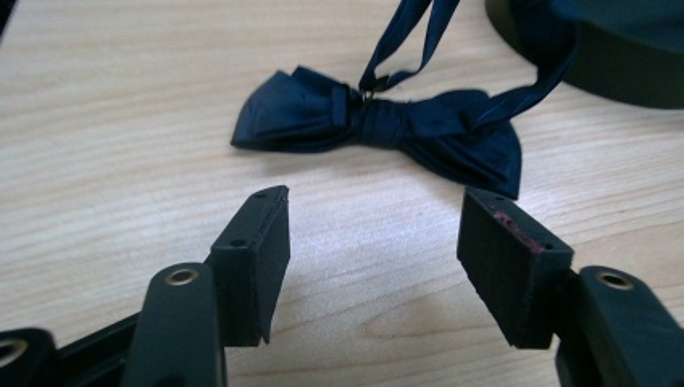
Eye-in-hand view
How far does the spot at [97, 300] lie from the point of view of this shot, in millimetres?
About 109 millimetres
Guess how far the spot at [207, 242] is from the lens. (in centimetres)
About 12 centimetres
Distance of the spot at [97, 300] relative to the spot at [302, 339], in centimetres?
About 7 centimetres
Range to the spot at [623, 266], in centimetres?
About 13 centimetres
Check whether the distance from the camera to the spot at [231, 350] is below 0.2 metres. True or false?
True
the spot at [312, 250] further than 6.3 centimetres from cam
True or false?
True
